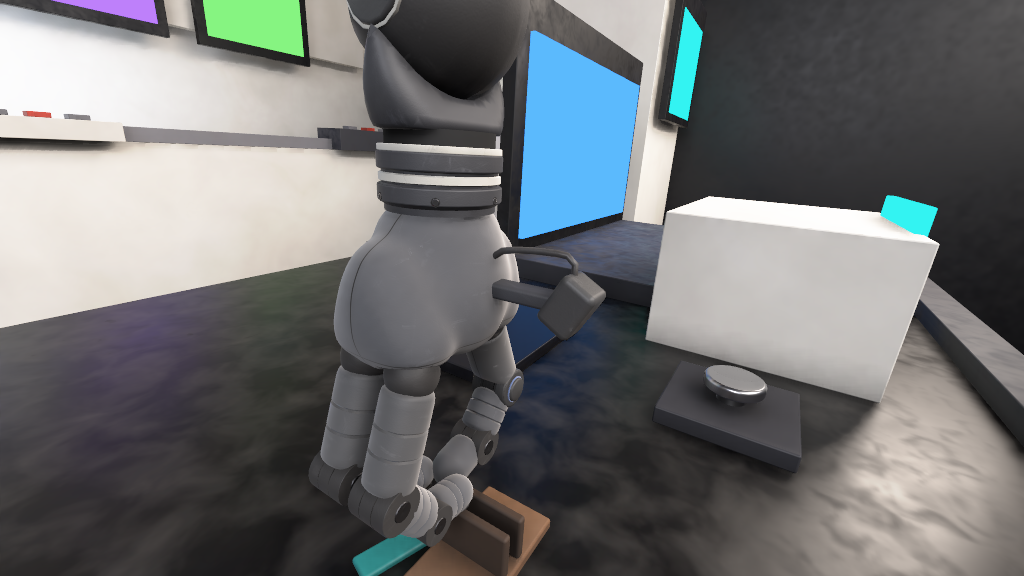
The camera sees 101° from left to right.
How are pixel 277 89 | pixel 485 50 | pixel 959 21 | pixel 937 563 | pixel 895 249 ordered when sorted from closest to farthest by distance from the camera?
pixel 485 50 < pixel 937 563 < pixel 895 249 < pixel 959 21 < pixel 277 89

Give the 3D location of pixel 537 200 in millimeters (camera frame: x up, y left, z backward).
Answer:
(185, -54, -894)

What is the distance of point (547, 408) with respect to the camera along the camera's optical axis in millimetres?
422

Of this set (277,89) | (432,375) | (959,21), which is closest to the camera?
(432,375)

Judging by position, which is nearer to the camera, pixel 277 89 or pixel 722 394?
pixel 722 394

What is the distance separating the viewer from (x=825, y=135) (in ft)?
6.433

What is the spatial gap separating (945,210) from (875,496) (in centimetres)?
220.6

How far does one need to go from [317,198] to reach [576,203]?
154.0 cm

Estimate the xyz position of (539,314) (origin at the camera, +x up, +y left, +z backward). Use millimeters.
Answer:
(-12, -12, -188)

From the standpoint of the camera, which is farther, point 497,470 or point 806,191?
point 806,191

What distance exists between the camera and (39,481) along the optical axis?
0.302m

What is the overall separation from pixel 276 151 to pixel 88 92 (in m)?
1.022

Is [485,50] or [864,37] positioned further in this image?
[864,37]

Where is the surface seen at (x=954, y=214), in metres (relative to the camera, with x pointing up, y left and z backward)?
(0.312, -1.877, -1.794)

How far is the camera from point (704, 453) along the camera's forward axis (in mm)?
370

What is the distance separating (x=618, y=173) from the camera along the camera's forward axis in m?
1.280

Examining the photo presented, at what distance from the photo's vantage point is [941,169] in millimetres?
1784

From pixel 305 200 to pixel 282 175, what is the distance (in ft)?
0.509

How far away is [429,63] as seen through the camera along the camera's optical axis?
0.548 ft

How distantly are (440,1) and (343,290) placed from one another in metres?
0.117

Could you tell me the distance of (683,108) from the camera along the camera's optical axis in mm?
1943

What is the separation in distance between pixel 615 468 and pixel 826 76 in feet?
7.662

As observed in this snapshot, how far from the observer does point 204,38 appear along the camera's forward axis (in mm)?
2202
